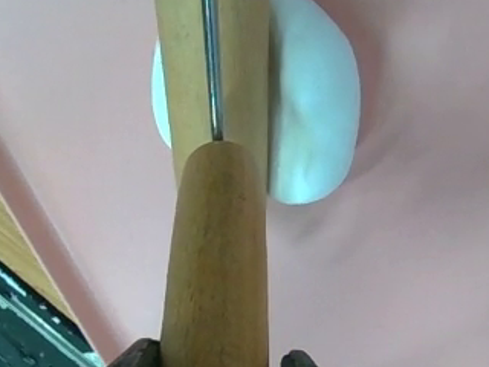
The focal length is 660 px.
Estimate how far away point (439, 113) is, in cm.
20.3
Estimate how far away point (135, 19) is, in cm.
22.4
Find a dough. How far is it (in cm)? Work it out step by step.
Location: (314, 84)
Edges: (314, 3), (314, 201)
Span in the image = 201 - 3 = 198 px
True span ≈ 5.9 cm
Distance = focal length · true span / span in the image = 660 · 5.9 / 198 = 19.7 cm
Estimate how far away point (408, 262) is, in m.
0.24
